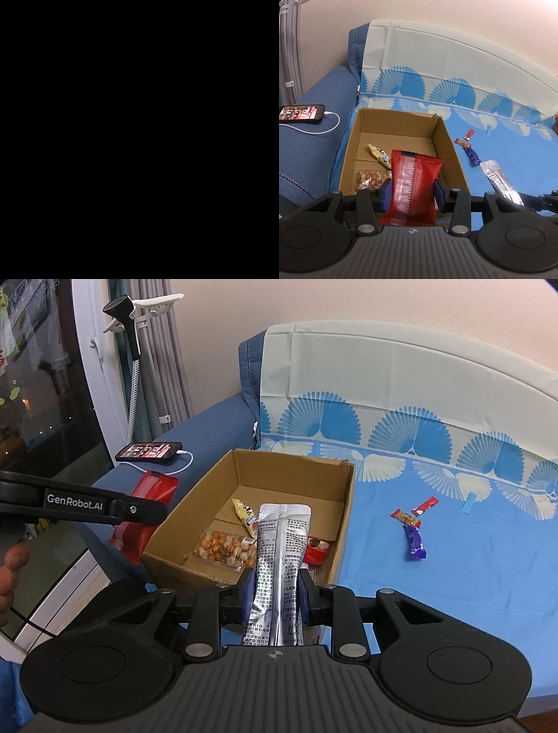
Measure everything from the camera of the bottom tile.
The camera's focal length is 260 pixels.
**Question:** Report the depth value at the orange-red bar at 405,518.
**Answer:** 54.4 centimeters

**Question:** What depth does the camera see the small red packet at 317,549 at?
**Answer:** 45.3 centimeters

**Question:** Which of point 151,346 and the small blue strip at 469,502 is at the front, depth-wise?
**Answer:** the small blue strip at 469,502

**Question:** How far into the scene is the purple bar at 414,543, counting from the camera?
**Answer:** 46.0 centimeters

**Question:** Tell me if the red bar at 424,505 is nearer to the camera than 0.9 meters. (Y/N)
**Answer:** Y

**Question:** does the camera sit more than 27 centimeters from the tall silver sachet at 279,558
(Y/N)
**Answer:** N

